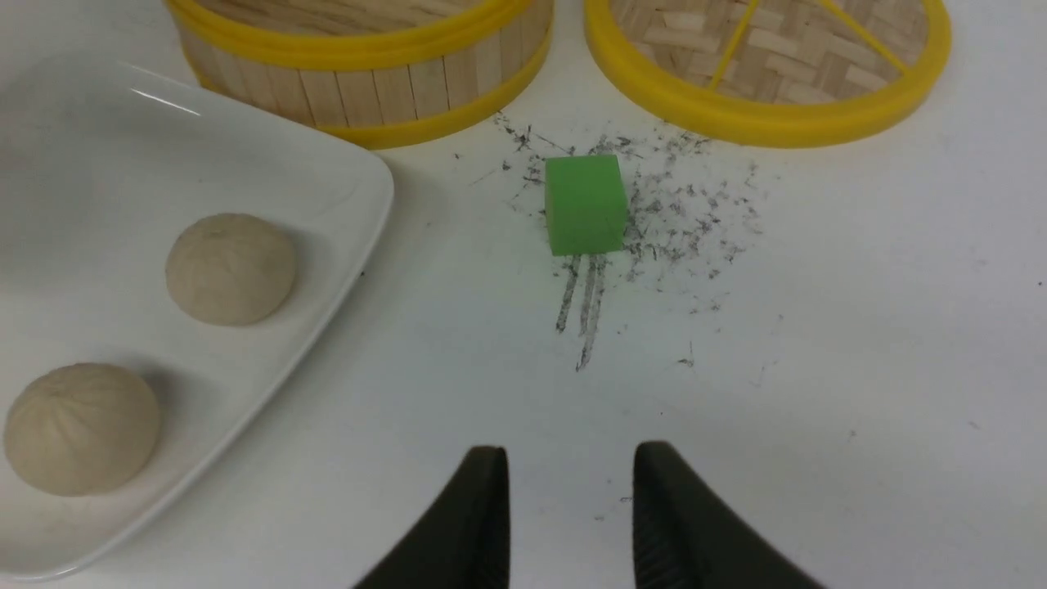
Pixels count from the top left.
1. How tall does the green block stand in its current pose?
0.035 m
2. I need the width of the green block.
0.037 m
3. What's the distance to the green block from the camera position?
0.340 m
